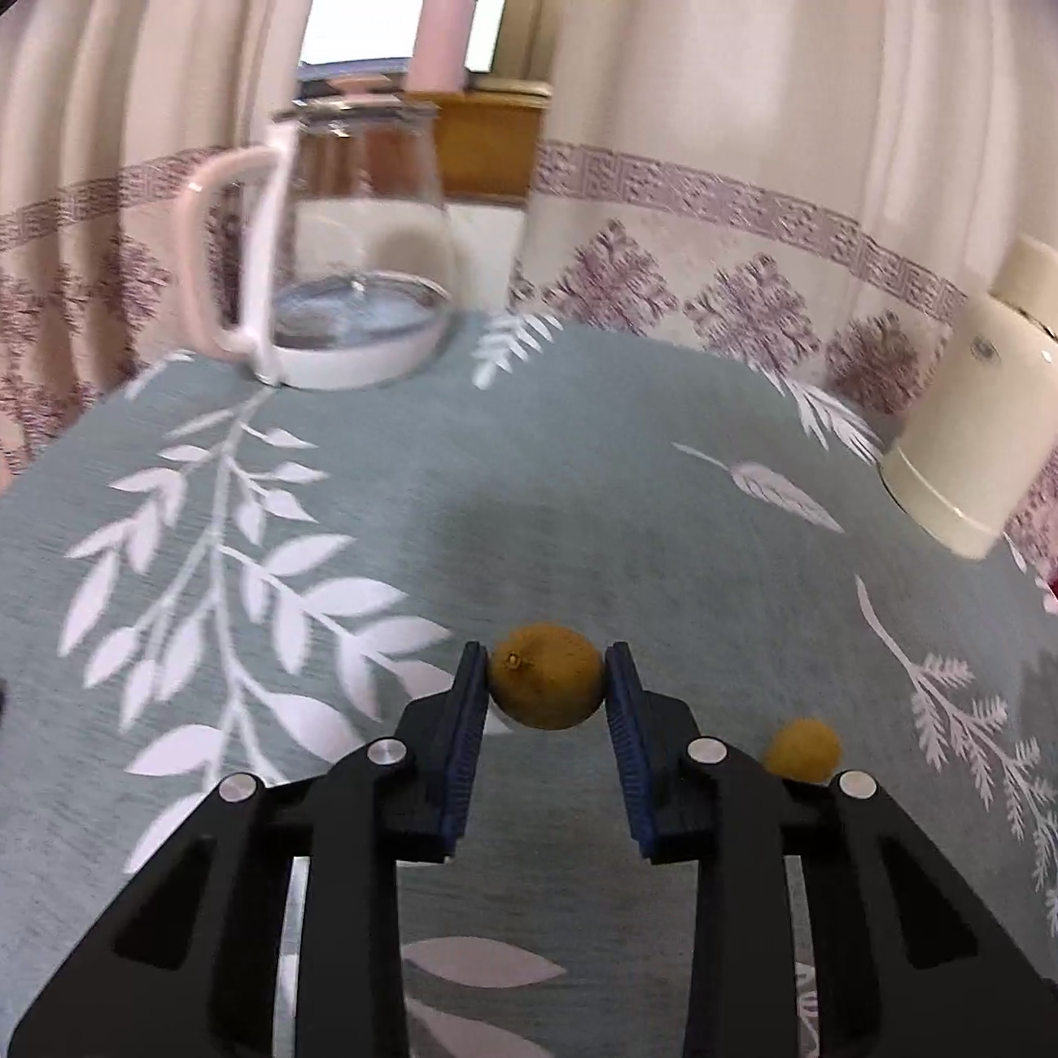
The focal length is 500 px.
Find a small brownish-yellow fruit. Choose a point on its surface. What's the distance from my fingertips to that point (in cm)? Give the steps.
Where the fingertips would meet: pixel (542, 663), depth ≈ 13.1 cm
Small brownish-yellow fruit: pixel (545, 674), depth ≈ 11.2 cm
Ahead = object depth − fingertip depth = 11.2 − 13.1 = -1.9 cm
Right of the fingertips ≈ 0.1 cm
Down from the fingertips ≈ -0.2 cm
Straight-line distance = √(ahead² + right² + down²) = √((-1.9)² + 0.1² + (-0.2)²) = 1.9 cm
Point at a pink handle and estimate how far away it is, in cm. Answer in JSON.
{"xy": [247, 163], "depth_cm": 17.8}
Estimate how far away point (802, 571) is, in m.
0.23
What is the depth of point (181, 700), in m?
0.13
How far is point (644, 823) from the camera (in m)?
0.07
